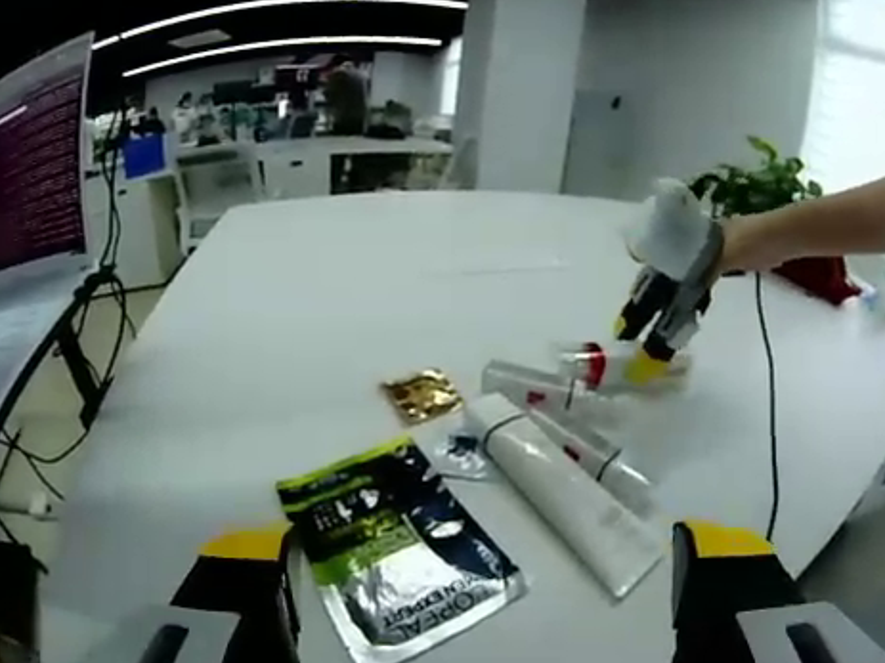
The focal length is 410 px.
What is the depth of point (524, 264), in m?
0.688
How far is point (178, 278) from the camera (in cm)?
54.0
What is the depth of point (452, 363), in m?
0.424
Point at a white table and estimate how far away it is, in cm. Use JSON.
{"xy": [346, 287], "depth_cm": 55.1}
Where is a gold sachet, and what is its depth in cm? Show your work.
Location: (421, 396)
Endpoints: (392, 406), (454, 385)
Size in the image = √((454 − 392)² + (406 − 385)²) = 65 px
Actual size ≈ 6.3 cm
Depth = focal length × actual size ÷ size in the image = 410 × 6.3 ÷ 65 = 39.7 cm
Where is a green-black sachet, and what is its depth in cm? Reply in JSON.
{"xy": [398, 549], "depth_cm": 23.6}
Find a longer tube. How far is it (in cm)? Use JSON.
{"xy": [568, 501], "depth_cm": 26.8}
